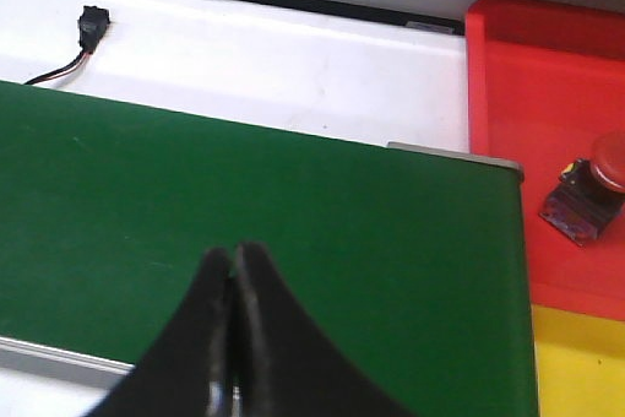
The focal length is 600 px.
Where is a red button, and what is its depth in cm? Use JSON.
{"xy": [607, 162], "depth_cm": 34.9}
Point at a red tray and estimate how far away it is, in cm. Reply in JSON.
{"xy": [544, 63], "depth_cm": 49.0}
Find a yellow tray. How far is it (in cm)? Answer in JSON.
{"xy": [580, 348], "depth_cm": 35.8}
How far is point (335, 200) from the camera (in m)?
0.335
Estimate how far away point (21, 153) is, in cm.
34.6
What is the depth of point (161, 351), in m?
0.077
